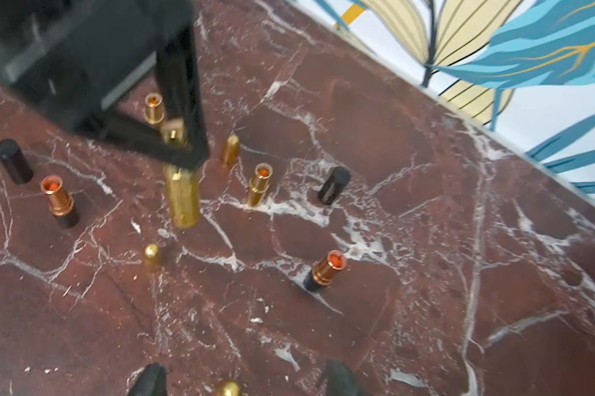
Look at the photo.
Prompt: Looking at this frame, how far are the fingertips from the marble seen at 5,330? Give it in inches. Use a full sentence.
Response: The straight-line distance between the gripper tips and the marble seen at 5,330 is 12.0 inches.

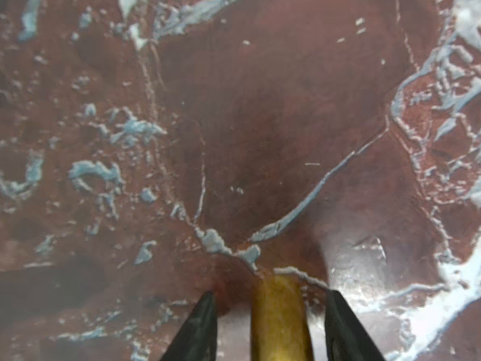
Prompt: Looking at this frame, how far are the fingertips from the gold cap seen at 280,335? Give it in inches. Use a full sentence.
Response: The straight-line distance between the gripper tips and the gold cap seen at 280,335 is 0.8 inches.

